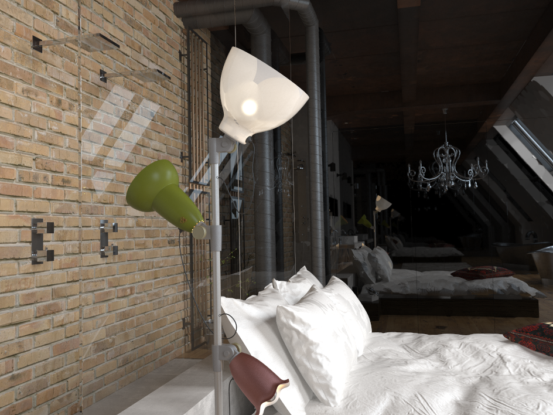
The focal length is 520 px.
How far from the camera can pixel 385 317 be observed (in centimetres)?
487

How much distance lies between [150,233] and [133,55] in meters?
0.62

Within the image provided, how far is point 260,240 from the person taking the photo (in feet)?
10.7

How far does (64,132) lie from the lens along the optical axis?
121 inches

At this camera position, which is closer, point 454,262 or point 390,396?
point 390,396

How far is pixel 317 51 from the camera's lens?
491cm

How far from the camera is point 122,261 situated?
1.68 m

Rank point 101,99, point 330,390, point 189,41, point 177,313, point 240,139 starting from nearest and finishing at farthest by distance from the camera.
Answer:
point 240,139
point 101,99
point 330,390
point 177,313
point 189,41

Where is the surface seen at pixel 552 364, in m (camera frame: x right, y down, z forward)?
(1.34, 0.76, 2.52)

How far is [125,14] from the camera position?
5.73 feet

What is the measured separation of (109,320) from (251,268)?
1484 mm

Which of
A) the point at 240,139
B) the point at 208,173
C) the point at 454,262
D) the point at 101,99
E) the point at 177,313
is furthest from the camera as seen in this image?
the point at 454,262

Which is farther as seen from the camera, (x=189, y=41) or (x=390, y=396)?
(x=189, y=41)

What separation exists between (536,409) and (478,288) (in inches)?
117

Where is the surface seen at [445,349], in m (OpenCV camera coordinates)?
(0.89, 0.74, 2.73)

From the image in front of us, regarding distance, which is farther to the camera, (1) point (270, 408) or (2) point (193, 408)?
(1) point (270, 408)

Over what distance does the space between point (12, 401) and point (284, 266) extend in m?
1.92

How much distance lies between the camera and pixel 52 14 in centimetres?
300

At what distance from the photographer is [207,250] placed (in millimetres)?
2381

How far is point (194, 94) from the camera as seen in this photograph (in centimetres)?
230

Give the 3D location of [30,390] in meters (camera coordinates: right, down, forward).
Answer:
(-1.29, 0.96, 2.74)

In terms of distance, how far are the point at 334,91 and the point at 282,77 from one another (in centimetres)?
382

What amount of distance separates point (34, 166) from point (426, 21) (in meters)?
3.74
